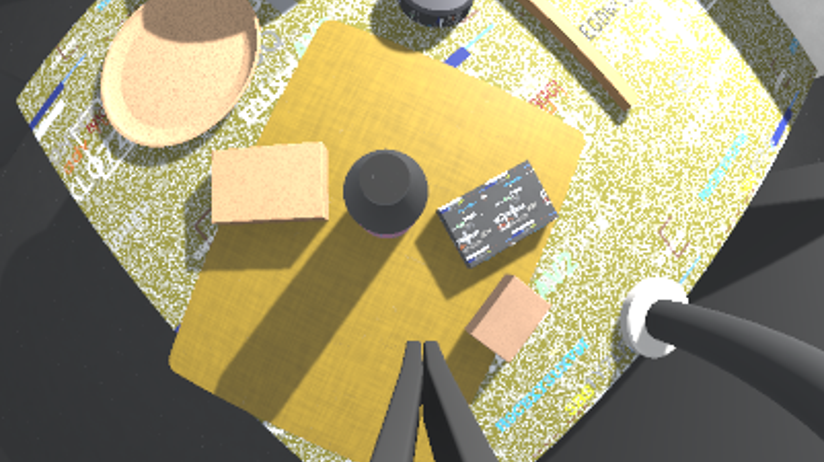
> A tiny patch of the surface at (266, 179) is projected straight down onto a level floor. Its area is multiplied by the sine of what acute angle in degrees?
90°
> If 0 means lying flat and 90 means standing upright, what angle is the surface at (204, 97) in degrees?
0°
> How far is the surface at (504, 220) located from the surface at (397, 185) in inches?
7 inches
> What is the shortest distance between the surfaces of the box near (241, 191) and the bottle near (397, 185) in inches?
1 inch
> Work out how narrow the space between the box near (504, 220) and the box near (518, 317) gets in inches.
1 inch
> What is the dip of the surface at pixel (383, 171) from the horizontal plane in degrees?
0°
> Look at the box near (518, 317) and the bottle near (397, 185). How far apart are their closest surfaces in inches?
4 inches
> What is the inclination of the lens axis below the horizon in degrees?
86°
